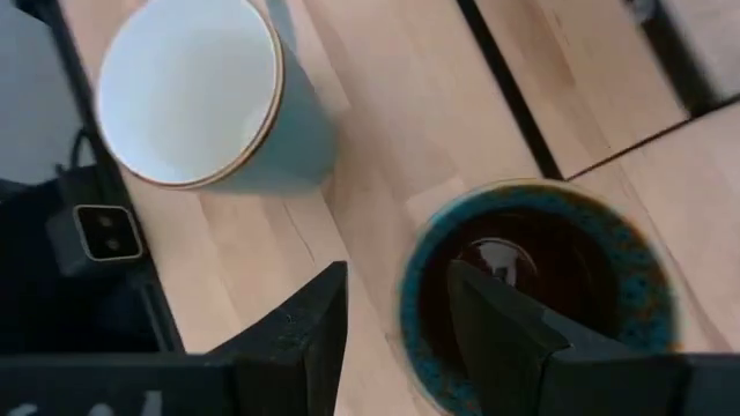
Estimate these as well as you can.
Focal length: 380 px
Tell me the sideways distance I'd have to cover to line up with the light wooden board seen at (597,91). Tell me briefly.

It comes to 138 mm right.

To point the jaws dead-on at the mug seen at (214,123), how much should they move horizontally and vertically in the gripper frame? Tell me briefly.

76 mm left and 34 mm up, then it's aligned.

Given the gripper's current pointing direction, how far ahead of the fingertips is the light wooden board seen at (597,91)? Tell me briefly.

Something like 156 mm.

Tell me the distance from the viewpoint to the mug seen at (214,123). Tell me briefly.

Somewhere near 160 mm.

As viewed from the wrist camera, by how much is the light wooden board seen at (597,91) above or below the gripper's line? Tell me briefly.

Looks like 43 mm up.

